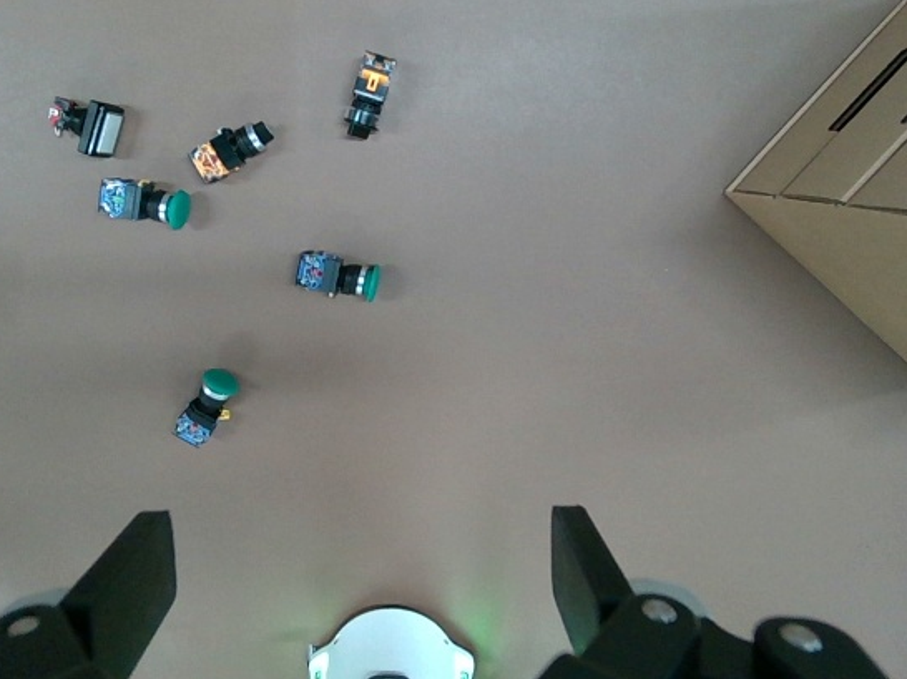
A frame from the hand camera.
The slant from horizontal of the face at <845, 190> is 89°.
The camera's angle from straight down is 17°.
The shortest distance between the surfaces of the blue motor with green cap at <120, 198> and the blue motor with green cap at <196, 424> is 15 cm.
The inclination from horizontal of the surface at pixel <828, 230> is 90°.
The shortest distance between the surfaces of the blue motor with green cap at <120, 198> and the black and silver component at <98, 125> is 2 cm.
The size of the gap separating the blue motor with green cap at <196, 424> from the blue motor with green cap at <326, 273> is 12 cm.
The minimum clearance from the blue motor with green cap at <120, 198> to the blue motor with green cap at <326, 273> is 11 cm.
